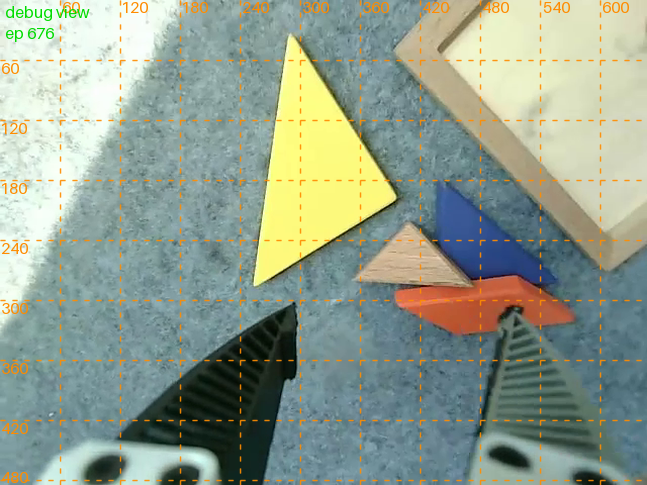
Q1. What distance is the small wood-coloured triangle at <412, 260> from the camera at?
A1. 17.5 cm

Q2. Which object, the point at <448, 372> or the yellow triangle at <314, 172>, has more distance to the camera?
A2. the point at <448, 372>

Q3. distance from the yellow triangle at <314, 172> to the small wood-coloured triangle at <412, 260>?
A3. 5.0 cm

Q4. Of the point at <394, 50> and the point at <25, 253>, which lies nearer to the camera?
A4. the point at <394, 50>

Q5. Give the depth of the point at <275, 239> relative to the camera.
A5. 17.7 cm

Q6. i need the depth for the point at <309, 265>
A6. 18.9 cm

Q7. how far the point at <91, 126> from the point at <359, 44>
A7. 10.0 cm

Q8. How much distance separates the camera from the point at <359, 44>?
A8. 15.5 cm

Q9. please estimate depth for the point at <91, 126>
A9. 16.7 cm

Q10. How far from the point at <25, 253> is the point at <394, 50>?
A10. 16.5 cm

